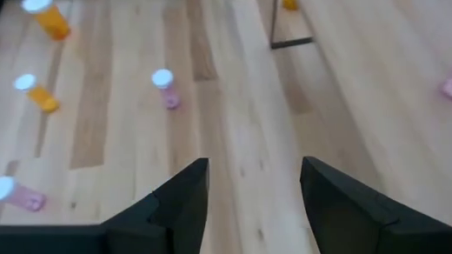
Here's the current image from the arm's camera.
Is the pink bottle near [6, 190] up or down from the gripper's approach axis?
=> down
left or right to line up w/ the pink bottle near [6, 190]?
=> left
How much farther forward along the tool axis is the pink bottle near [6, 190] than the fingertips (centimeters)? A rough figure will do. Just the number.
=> 16
